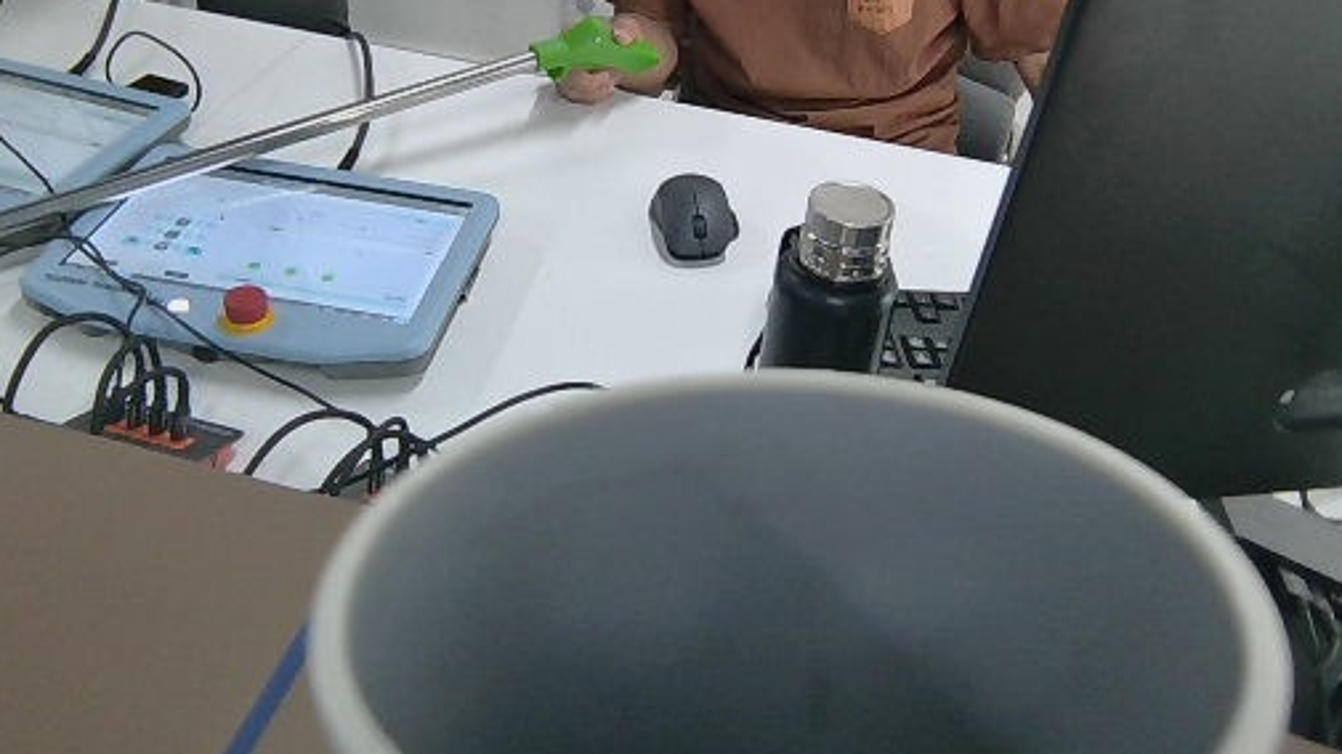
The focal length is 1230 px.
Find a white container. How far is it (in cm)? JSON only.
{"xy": [790, 603], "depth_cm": 15.9}
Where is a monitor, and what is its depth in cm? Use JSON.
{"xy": [1255, 205], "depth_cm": 52.3}
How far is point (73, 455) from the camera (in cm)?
62.6
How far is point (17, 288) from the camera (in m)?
0.897
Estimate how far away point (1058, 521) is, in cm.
14.3
